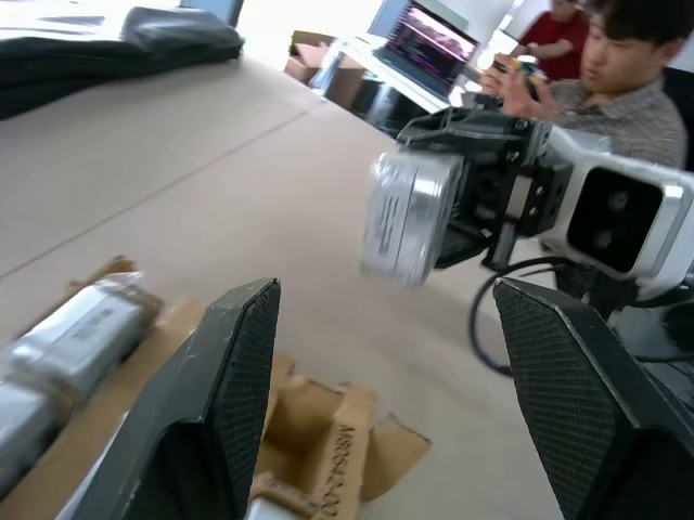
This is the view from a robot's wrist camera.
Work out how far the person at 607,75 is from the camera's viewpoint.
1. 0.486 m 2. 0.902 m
2
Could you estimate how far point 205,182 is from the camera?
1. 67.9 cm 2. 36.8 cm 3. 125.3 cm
2
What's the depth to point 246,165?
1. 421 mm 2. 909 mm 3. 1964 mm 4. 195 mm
1
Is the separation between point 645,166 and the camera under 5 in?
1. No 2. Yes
1
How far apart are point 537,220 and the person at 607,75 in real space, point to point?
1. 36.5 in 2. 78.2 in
1
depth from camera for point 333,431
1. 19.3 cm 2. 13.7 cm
1
